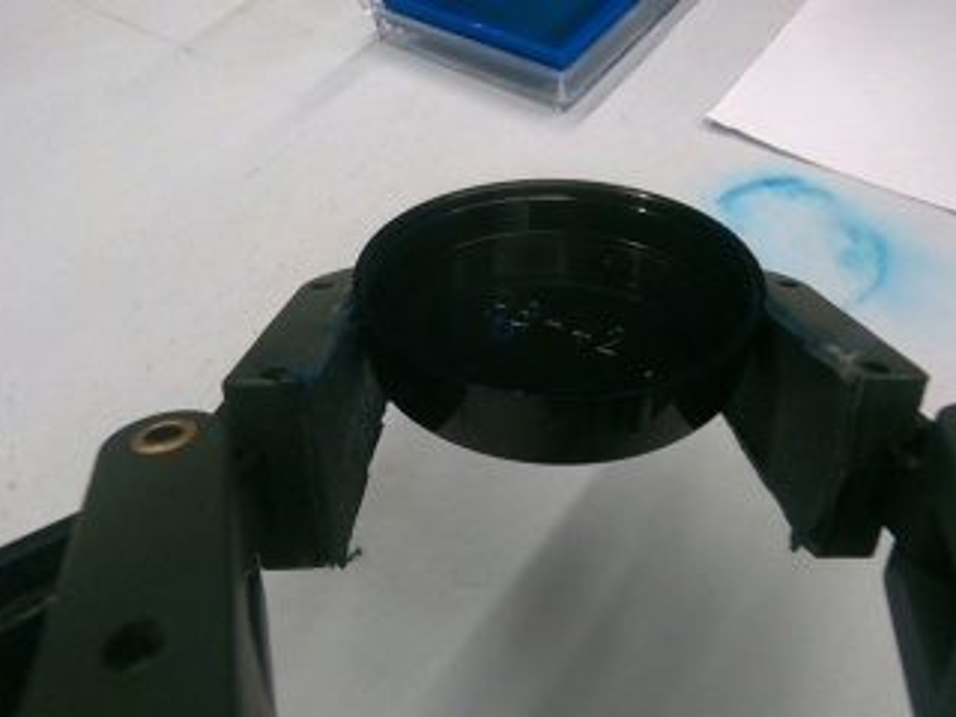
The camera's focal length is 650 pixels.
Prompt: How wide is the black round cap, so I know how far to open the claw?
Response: ~4.8cm

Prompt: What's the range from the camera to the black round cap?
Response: ~9.4cm

